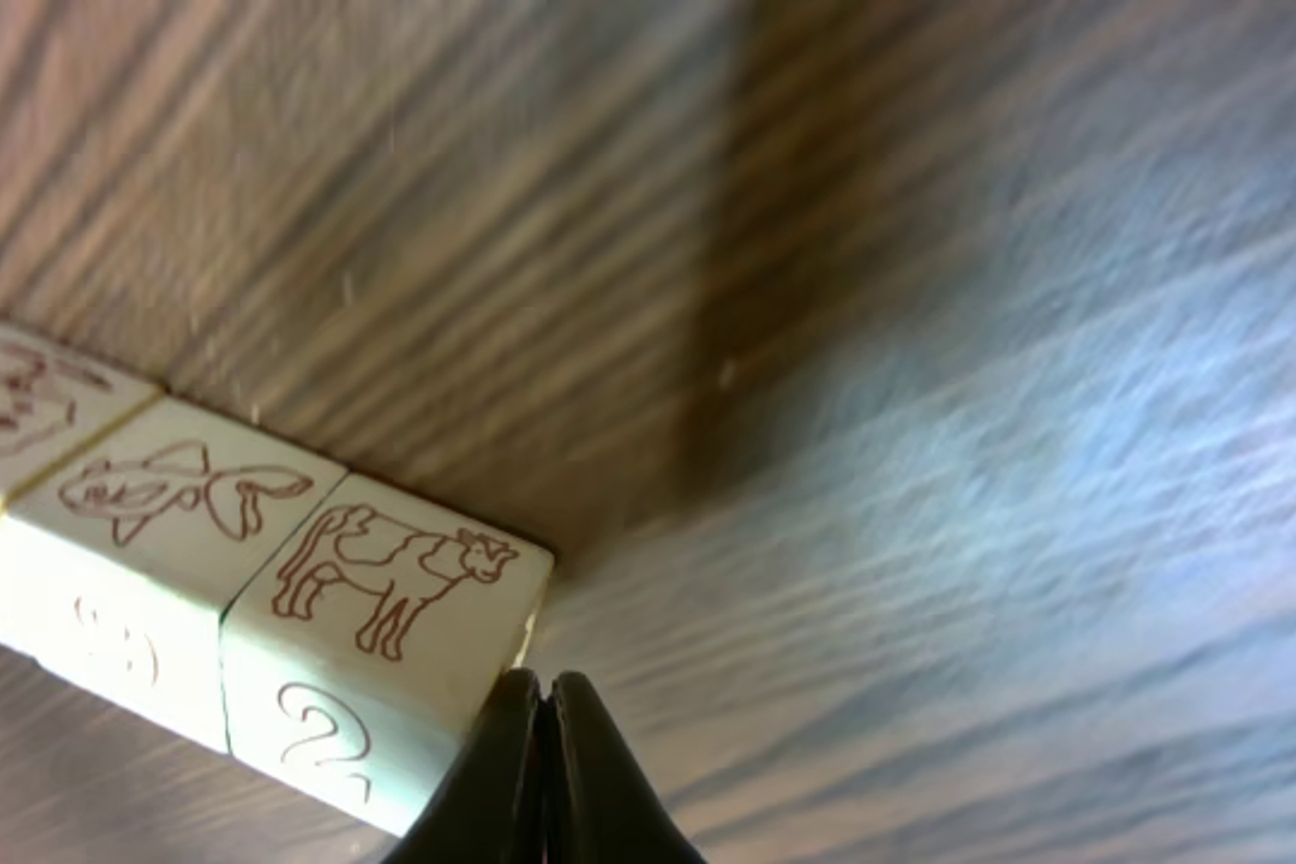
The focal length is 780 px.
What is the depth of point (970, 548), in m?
0.09
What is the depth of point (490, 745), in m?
0.07
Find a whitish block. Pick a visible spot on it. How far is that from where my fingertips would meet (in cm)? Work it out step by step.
Where the fingertips would meet: pixel (538, 714), depth ≈ 9.5 cm
Whitish block: pixel (373, 632), depth ≈ 8.9 cm
Forward = object depth − fingertip depth = 8.9 − 9.5 = -0.6 cm
Right of the fingertips ≈ -1.9 cm
Down from the fingertips ≈ -1.1 cm
Distance = √(forward² + right² + down²) = √((-0.6)² + (-1.9)² + (-1.1)²) = 2.3 cm
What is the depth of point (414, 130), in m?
0.08
